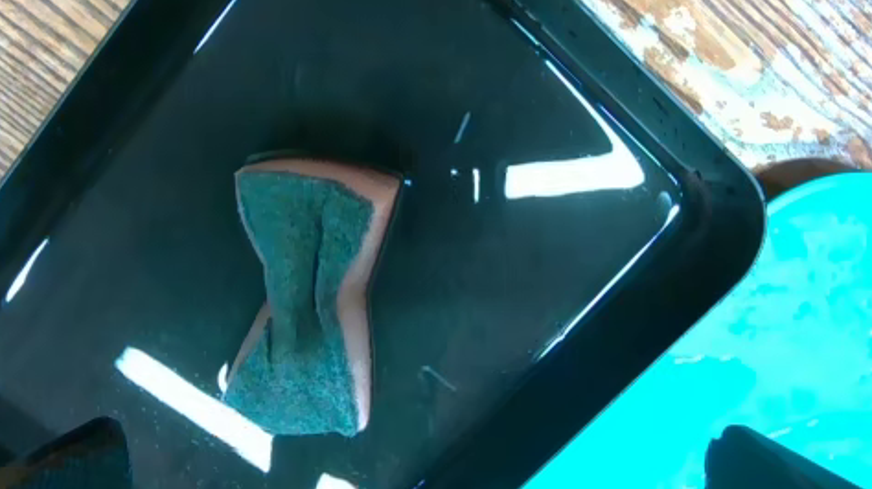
Using the camera on my hand, how far up or down is the black tray seen at x=367, y=35 from where I point? In cm, please. -> 4.5 cm up
Am I, at my fingertips, closer than 17 cm to the sponge seen at x=313, y=203? True or false? -> true
How far ahead, along the approach direction, is the black tray seen at x=367, y=35 from the gripper fingers? In cm, please. -> 14.2 cm
Please report the left/right offset of the black tray seen at x=367, y=35 from the gripper. In cm, please. -> 1.7 cm left
